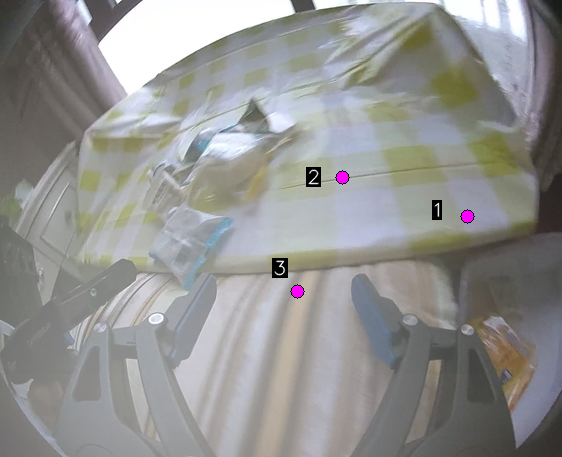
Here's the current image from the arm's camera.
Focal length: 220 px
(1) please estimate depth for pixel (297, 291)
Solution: approx. 14.7 cm
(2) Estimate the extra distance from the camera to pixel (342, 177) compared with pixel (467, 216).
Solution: approx. 6.8 cm
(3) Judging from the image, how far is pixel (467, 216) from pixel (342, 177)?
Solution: approx. 12.5 cm
